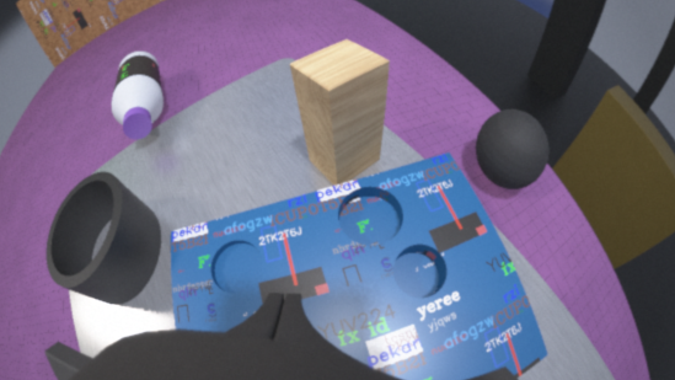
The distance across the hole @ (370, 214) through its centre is 3.8 cm.
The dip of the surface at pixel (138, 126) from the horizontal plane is 90°.
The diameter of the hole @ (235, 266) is 3.2 cm.
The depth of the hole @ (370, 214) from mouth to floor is 1.2 cm.
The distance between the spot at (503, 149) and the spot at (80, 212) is 31.7 cm.
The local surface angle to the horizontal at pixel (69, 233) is 90°.
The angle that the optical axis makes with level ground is 58°.
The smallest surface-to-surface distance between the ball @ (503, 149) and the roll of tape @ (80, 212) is 23.6 cm.
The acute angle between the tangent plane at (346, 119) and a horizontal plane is 90°.
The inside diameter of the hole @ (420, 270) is 3.0 cm.
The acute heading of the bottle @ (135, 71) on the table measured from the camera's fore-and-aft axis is 29°.
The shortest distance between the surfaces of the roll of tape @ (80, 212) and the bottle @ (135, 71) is 6.0 cm.
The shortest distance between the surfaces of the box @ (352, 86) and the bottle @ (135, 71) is 15.6 cm.
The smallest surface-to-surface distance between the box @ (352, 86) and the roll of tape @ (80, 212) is 12.9 cm.
